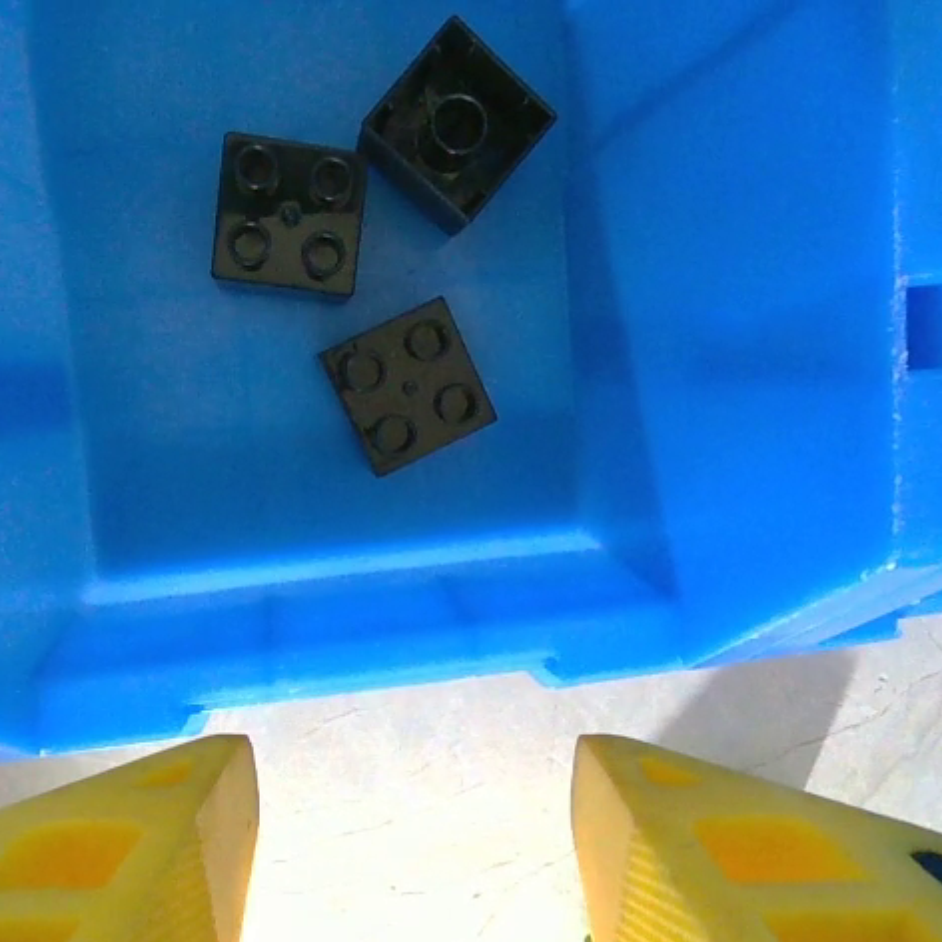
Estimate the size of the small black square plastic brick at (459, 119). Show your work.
Physical span: about 3.4 cm
Endpoints: (402, 188), (505, 66)
Span in the image = sqrt((505 - 402)^2 + (188 - 66)^2) = 160 px
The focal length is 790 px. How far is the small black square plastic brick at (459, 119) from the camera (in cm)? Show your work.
Depth = focal length * physical span / span in the image = 790 * 3.4 / 160 = 16.8 cm
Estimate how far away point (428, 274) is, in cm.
19.7
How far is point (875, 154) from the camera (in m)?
0.100
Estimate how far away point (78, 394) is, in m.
0.187
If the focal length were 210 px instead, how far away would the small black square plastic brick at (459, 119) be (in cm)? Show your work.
Depth = focal length * physical span / span in the image = 210 * 3.4 / 160 = 4.5 cm
